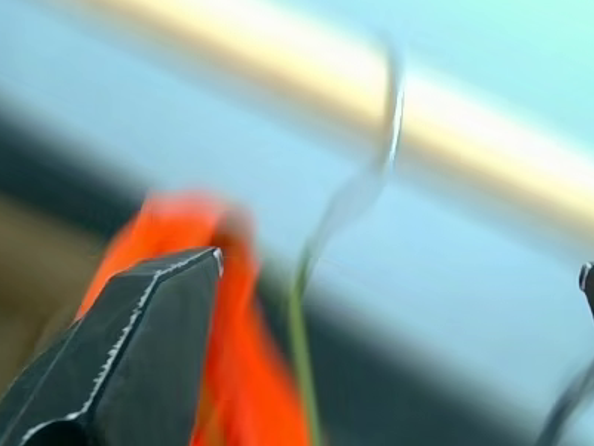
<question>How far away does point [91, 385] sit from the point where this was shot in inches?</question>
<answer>2.5</answer>
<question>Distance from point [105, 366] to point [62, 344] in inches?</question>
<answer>0.3</answer>
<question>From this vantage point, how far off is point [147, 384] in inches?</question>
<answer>2.8</answer>
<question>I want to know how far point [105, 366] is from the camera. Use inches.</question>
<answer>2.6</answer>
